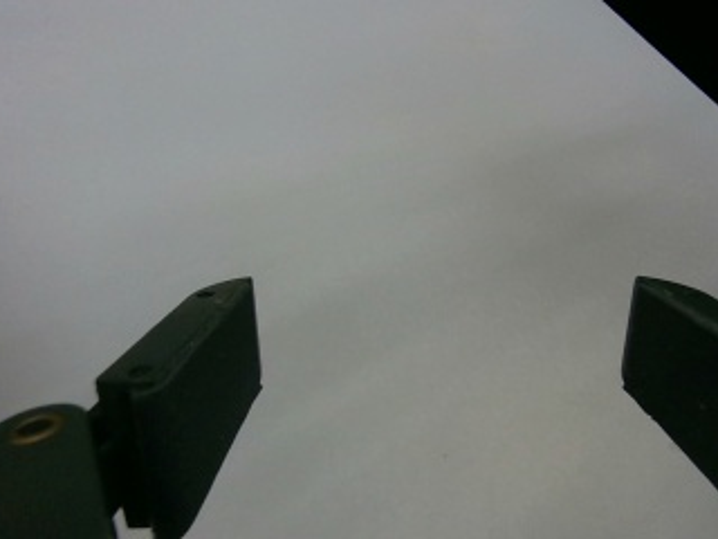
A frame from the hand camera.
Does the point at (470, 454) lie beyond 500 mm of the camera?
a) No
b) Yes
a
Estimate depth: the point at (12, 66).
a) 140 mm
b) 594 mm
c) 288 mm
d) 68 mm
c
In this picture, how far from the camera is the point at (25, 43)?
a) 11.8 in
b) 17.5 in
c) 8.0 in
a
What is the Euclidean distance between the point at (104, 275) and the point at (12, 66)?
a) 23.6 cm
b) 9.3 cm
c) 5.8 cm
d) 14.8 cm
d
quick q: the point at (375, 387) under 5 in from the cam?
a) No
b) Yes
a
